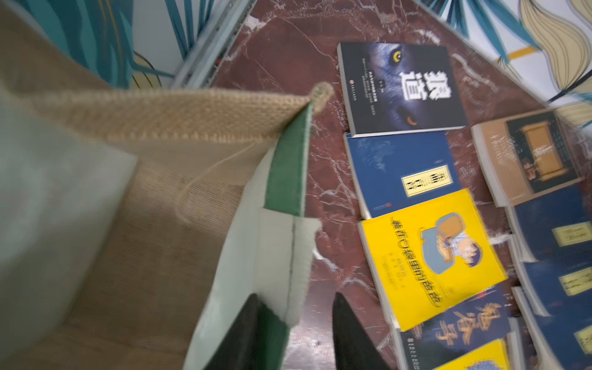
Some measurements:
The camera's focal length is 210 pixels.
(1) Please say whether the cover at (x=397, y=79) is too wide for gripper fingers that open to 70 mm. Answer yes or no.
Solution: Yes
(2) Would the navy book at (x=404, y=171) turn out too wide for fingers spreading to 54 mm? Answer yes or no.
Solution: Yes
(3) camera fixed. does the yellow book at (x=430, y=253) move left or right to get centred horizontally?
Solution: left
